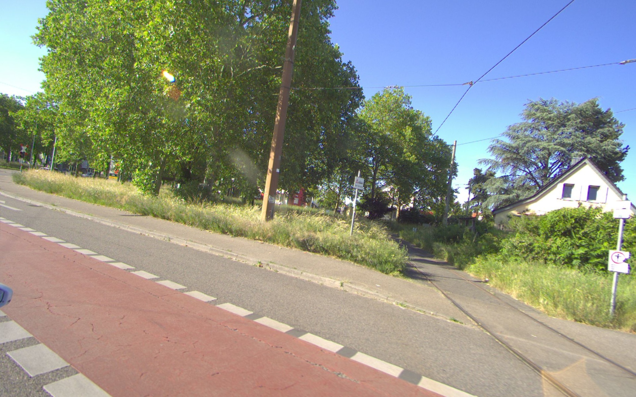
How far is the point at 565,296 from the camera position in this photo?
711cm

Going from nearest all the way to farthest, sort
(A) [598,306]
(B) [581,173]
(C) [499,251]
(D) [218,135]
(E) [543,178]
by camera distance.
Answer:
(A) [598,306] < (C) [499,251] < (D) [218,135] < (B) [581,173] < (E) [543,178]

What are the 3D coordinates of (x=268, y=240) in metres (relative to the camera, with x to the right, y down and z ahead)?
(-1.69, 1.06, 10.82)

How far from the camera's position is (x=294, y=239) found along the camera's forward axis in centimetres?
993

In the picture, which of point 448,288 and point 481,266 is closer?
point 448,288

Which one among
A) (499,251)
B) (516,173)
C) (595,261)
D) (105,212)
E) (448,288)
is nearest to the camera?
(448,288)

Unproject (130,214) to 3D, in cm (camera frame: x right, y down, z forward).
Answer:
(-825, 31, 1424)

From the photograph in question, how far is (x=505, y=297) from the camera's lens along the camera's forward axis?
825cm

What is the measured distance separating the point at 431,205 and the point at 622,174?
2296cm

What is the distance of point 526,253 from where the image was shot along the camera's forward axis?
1137cm

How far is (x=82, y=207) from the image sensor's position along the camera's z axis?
15.0 meters

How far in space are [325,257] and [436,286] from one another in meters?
3.12

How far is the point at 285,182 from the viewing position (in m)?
21.2

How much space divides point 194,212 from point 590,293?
39.7ft

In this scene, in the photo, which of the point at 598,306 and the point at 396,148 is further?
the point at 396,148

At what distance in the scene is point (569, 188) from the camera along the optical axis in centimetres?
2796

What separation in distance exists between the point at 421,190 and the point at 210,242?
4434cm

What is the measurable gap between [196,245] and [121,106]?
12184 mm

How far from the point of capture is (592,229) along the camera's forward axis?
10.7 metres

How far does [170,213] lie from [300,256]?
6959 mm

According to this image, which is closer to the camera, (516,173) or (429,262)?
(429,262)

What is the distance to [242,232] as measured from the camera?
11523 mm

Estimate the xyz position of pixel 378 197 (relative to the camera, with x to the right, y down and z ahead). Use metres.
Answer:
(8.04, -1.36, 44.88)
